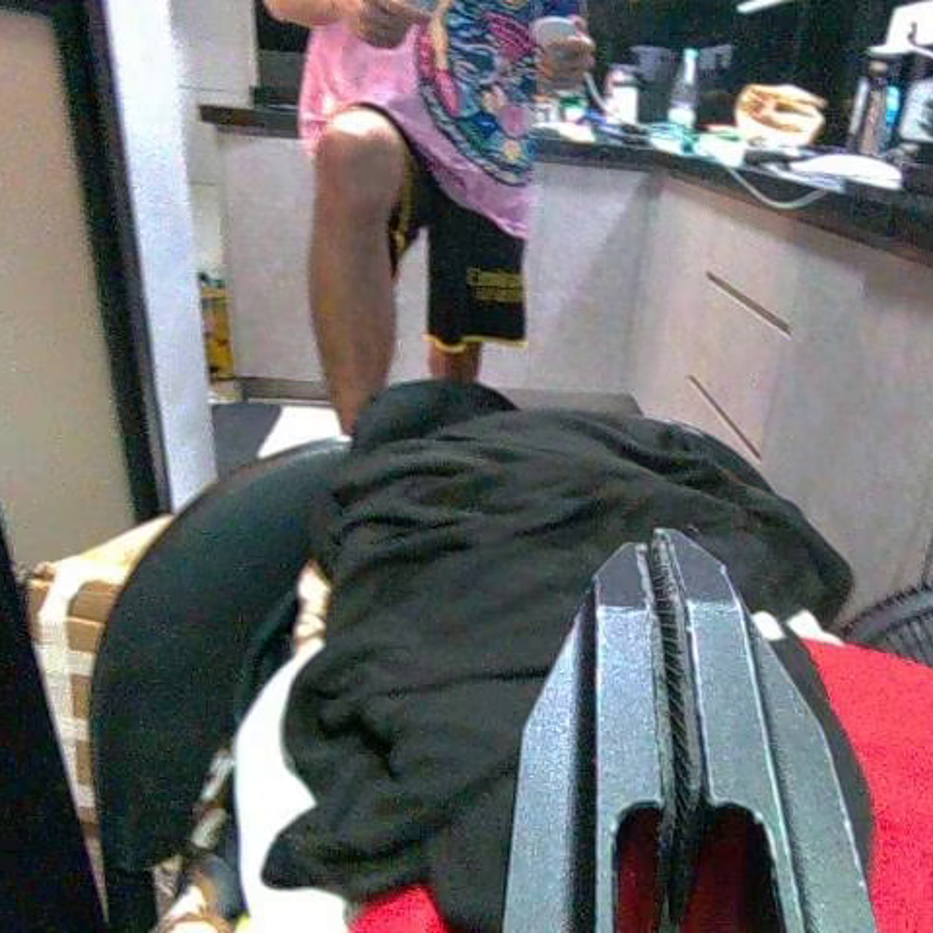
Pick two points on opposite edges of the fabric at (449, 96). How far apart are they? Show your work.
Actual size ~ 30.6 cm
Edge pixels: (306, 62), (530, 115)
Apparent size = sqrt((530 - 306)**2 + (115 - 62)**2) = 230 px
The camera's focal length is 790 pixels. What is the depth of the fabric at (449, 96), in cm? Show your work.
Distance = focal length * actual size / apparent size = 790 * 30.6 / 230 = 105.1 cm
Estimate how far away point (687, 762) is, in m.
0.07
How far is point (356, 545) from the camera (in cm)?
31.3
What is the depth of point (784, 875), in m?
0.06
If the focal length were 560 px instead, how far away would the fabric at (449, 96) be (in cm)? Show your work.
Distance = focal length * actual size / apparent size = 560 * 30.6 / 230 = 74.5 cm
